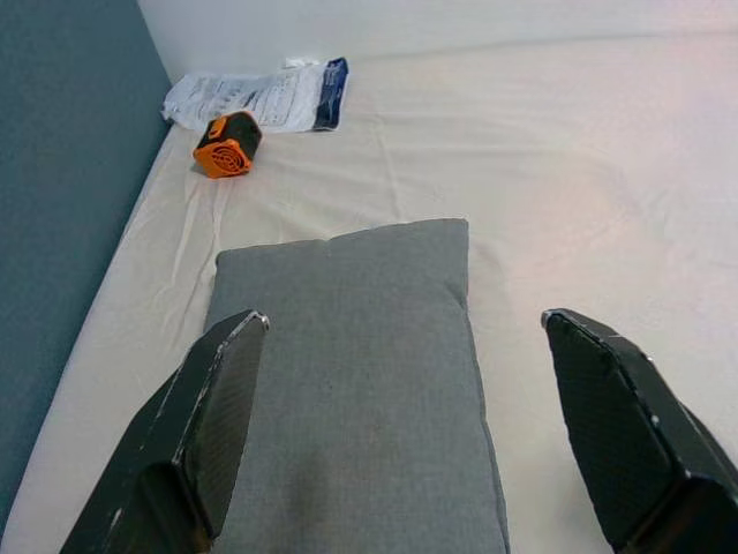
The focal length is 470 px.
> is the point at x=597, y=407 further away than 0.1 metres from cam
no
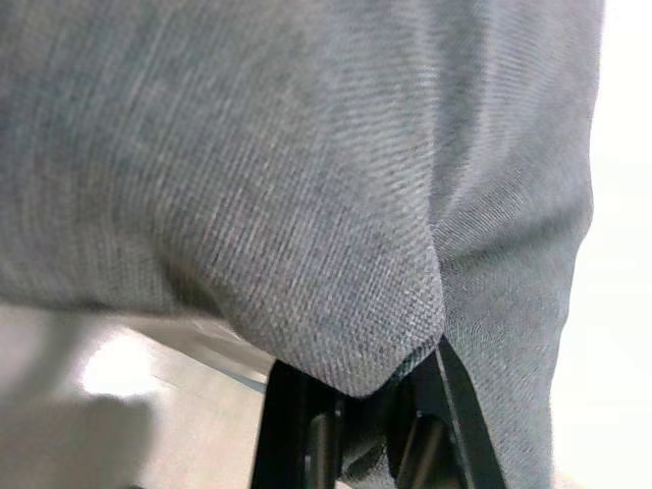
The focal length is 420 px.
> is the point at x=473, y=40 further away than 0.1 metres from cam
no
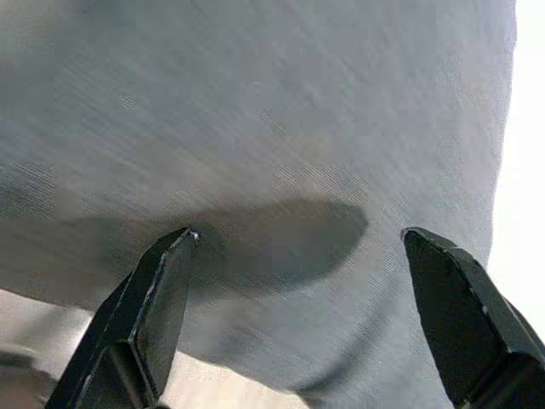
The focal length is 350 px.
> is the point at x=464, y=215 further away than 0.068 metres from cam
yes
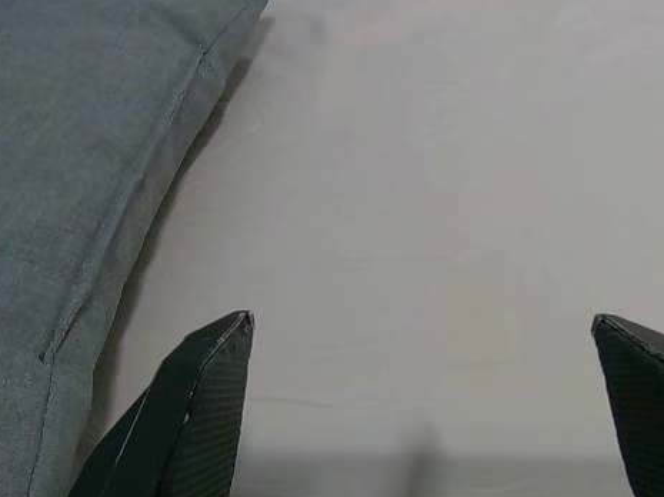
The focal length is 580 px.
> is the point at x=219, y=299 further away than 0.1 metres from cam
yes
